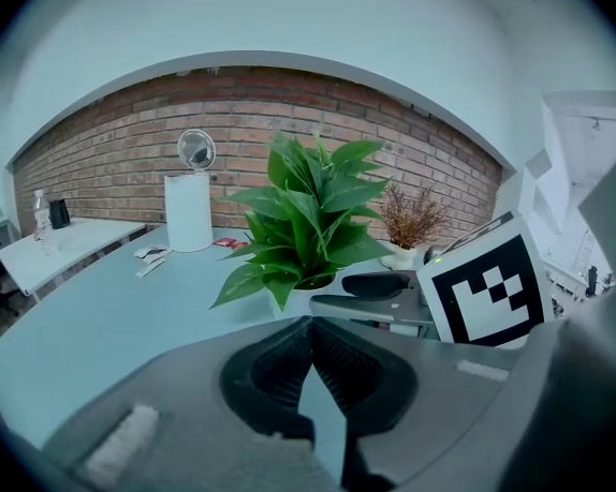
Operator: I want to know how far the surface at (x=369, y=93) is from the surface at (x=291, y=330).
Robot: 83.8 cm.
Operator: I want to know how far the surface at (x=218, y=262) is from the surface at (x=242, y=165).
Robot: 39.2 cm.
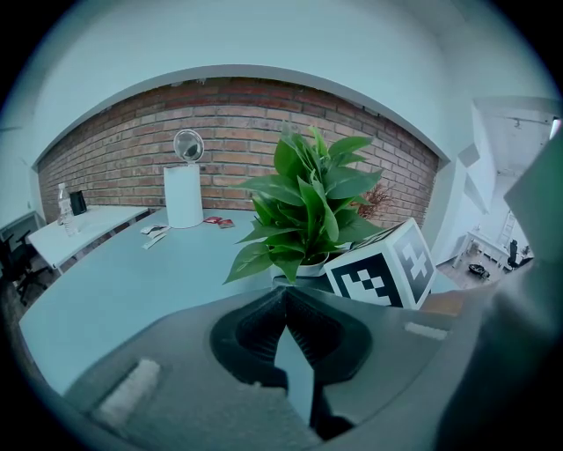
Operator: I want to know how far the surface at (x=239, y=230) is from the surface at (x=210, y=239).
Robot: 10.9 cm.
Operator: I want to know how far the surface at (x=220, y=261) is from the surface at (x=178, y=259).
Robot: 10.8 cm.
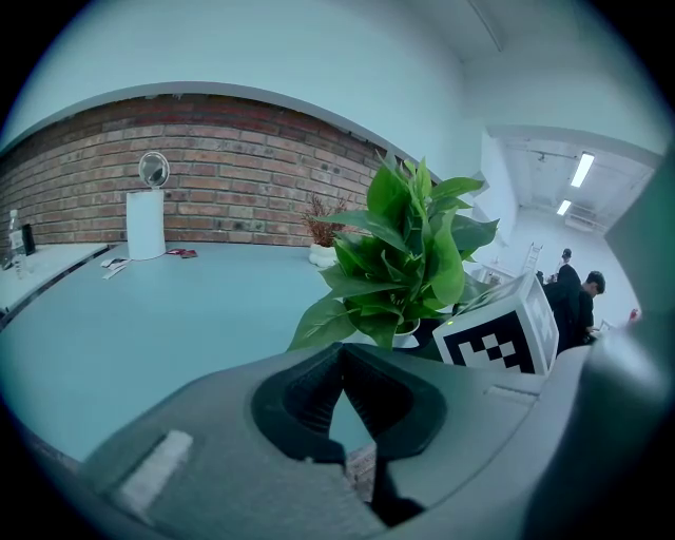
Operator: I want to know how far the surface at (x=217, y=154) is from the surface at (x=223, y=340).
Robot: 73.9 cm.
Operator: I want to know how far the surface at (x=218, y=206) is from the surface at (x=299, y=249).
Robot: 41.8 cm.
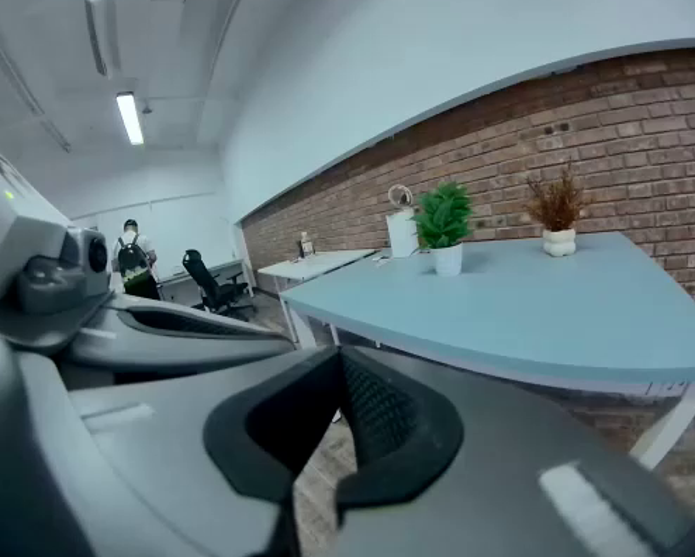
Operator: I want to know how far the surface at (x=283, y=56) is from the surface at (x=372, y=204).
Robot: 157.4 cm.
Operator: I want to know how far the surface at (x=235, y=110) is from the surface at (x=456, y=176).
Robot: 298.4 cm.
